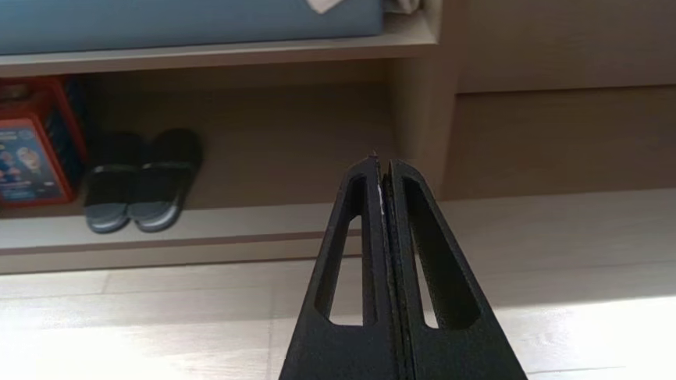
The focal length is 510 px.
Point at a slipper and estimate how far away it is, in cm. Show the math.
Position in the image: (170, 168)
Edge pixels: (140, 170), (189, 189)
Span in the image = √((189 - 140)² + (189 - 170)²) = 53 px
True span ≈ 10.3 cm
Distance = focal length · true span / span in the image = 510 · 10.3 / 53 = 99.1 cm
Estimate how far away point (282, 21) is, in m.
0.668
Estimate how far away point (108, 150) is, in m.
1.025
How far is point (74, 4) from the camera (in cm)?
63.9
